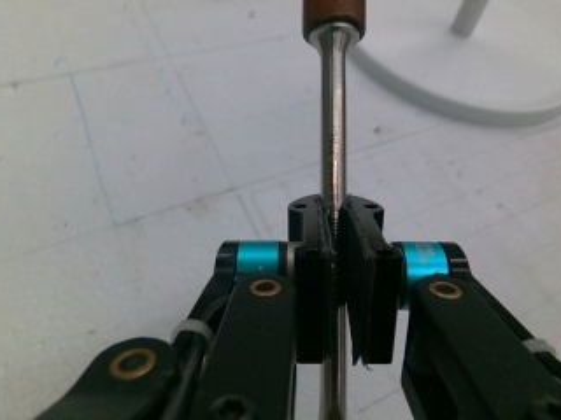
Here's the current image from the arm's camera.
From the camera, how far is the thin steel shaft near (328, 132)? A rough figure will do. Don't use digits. ninety-seven millimetres
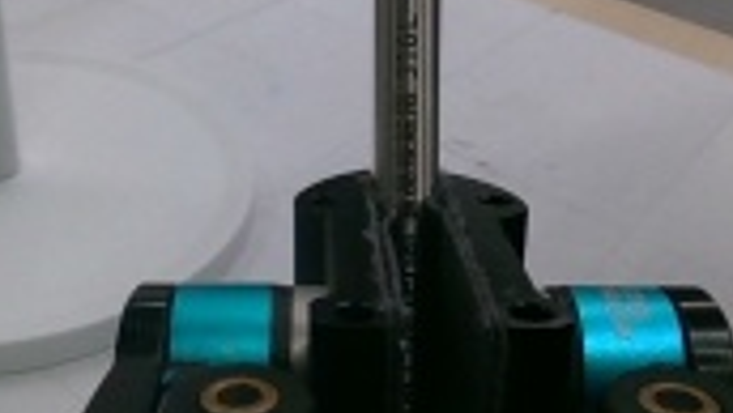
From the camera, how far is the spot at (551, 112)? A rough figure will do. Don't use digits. four hundred eighty-three millimetres
